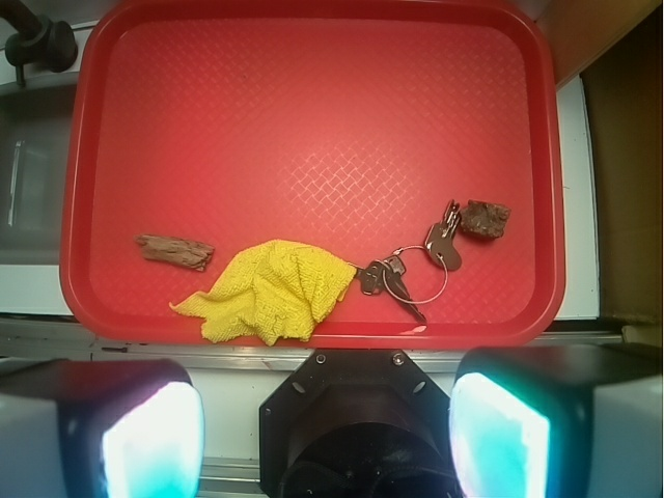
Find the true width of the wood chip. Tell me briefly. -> roughly 0.022 m
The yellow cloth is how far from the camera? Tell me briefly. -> Close to 0.263 m.
